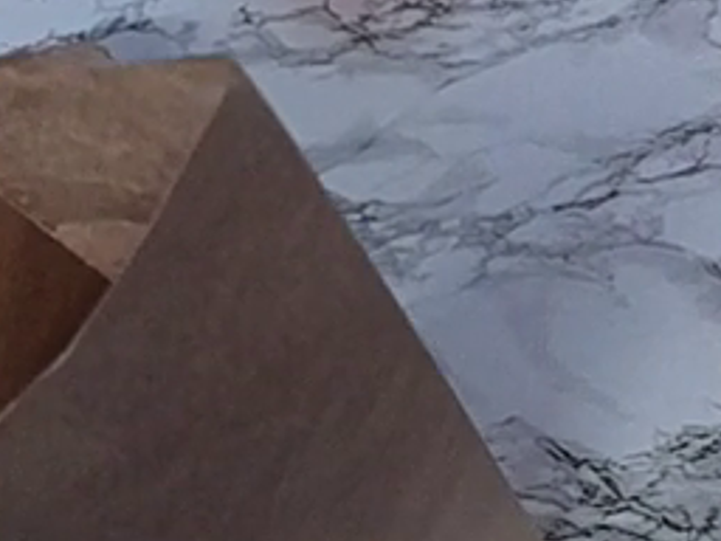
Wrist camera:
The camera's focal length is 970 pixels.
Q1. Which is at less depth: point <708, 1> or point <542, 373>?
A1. Point <708, 1> and point <542, 373> differ in depth, and the closer of them is point <542, 373>.

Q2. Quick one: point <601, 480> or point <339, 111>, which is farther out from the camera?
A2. Looking at point <339, 111> and point <601, 480>, the one further back is point <339, 111>.

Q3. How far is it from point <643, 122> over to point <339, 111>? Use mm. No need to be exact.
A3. distance from point <643, 122> to point <339, 111> is roughly 154 mm

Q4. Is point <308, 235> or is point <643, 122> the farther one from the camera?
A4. Of the two, point <308, 235> and point <643, 122>, the farther is point <643, 122>.

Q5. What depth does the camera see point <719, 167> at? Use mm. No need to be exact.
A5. Along the camera's viewing axis, point <719, 167> is 417 mm out.

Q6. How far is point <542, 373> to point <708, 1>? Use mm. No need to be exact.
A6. A string stretched from point <542, 373> to point <708, 1> would measure 214 mm.

